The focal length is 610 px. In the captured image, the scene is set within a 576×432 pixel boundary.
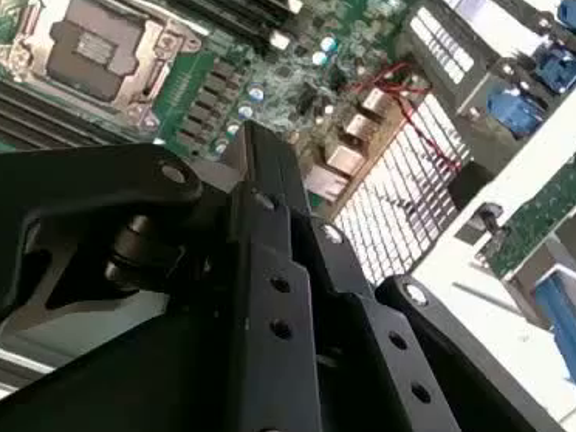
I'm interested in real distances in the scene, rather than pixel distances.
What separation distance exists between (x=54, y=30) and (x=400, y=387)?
0.303 metres

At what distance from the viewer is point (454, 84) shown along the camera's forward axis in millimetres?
259

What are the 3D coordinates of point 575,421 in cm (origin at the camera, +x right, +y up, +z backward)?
(25.6, -18.4, -58.1)

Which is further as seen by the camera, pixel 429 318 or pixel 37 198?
pixel 429 318

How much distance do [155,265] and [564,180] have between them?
0.994 ft

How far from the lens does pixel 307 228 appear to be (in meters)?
0.124

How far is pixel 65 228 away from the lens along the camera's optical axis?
86 millimetres

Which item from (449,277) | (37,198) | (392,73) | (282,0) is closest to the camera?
(37,198)

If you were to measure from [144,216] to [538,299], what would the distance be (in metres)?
0.378

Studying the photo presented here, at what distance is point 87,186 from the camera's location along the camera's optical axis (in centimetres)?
9.0

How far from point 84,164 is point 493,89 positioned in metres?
0.190

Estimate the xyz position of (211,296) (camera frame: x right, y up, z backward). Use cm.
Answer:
(-1.2, -1.3, -9.6)

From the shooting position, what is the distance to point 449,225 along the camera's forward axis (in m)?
0.232

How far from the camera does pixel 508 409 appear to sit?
0.323 ft

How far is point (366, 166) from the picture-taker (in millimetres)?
347

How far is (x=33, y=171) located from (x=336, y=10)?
0.271m

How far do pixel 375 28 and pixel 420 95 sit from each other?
46 millimetres

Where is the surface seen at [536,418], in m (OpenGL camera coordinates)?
(0.037, -0.031, -0.098)

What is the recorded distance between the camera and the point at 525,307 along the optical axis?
349 millimetres

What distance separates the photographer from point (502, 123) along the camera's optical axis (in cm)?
24.4

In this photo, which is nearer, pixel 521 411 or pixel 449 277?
pixel 521 411

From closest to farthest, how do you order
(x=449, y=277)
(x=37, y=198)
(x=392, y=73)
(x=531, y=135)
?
(x=37, y=198) → (x=531, y=135) → (x=449, y=277) → (x=392, y=73)
